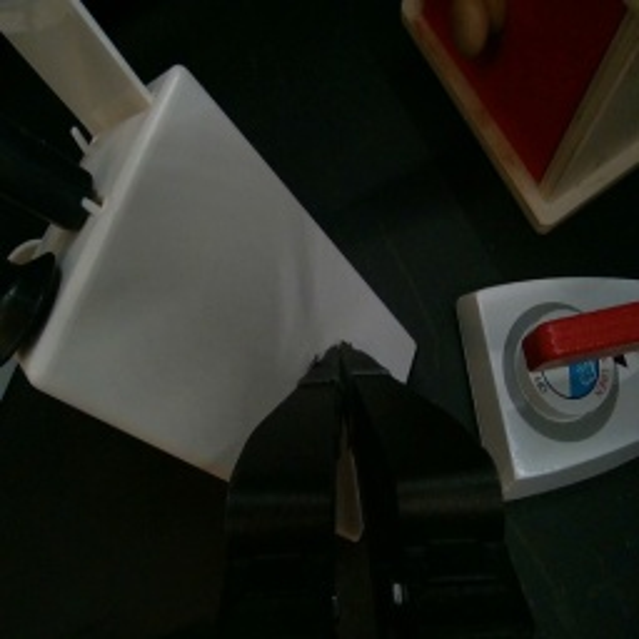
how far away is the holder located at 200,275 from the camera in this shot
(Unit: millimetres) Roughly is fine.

~109 millimetres.

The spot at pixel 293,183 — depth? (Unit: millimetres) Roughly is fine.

~256 millimetres.

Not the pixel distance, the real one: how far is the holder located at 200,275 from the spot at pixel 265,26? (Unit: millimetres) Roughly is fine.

~250 millimetres.

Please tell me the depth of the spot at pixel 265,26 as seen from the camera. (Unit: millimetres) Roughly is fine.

~301 millimetres.

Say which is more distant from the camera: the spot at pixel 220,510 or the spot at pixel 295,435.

The spot at pixel 220,510.

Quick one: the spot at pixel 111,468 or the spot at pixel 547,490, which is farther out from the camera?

The spot at pixel 111,468.

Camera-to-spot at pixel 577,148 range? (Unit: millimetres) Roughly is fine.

~184 millimetres.

